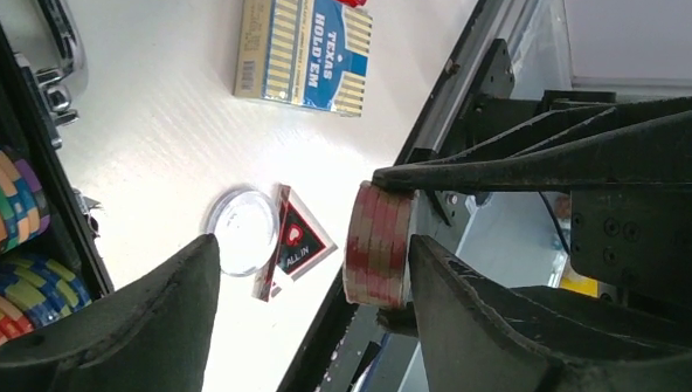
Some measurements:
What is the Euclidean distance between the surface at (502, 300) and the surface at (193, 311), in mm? ~68 mm
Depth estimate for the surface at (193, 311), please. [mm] ~115 mm
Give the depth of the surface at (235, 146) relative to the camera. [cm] ~27.3 cm
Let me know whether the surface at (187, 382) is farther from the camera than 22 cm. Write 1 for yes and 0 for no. 0
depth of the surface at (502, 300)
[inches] ~3.7 in
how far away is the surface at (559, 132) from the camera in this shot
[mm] ~176 mm
